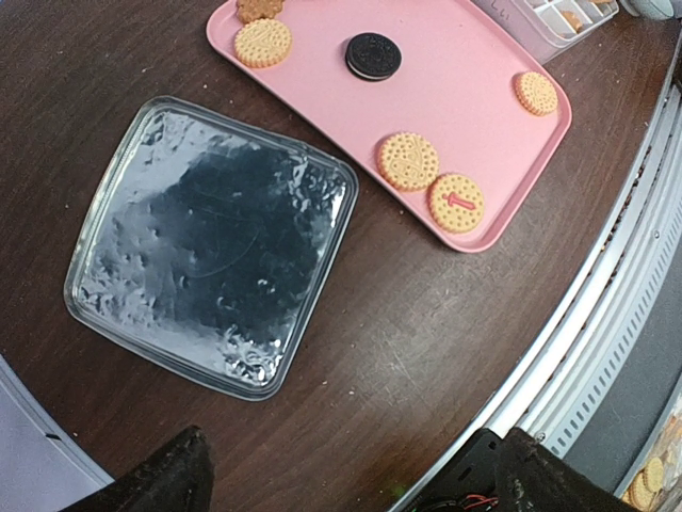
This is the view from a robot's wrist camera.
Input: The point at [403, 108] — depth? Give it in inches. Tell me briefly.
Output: Approximately 10.7 inches.
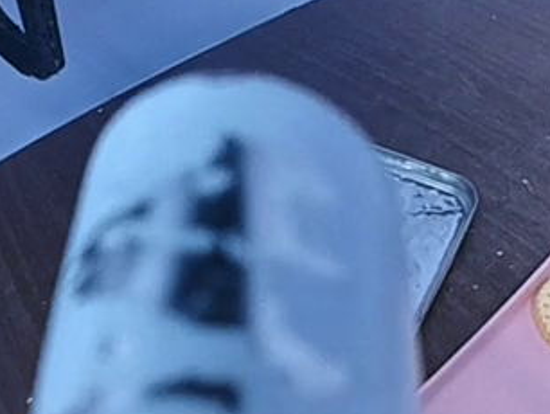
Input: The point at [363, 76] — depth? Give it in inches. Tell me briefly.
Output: Approximately 17.8 inches.
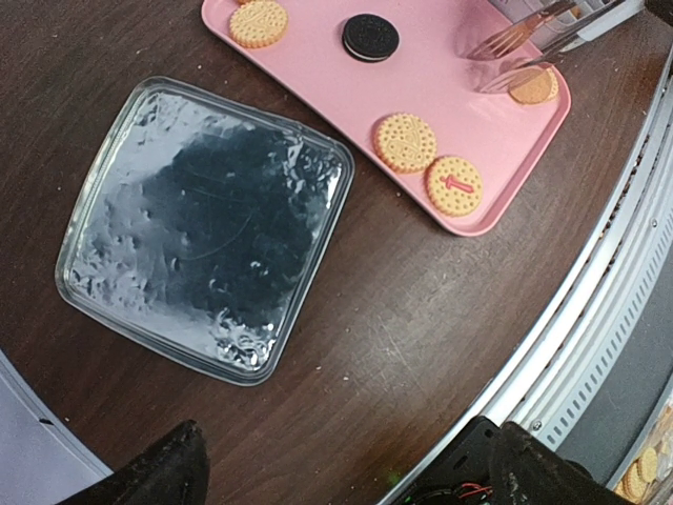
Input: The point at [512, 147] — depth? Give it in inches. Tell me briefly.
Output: Approximately 10.9 inches.
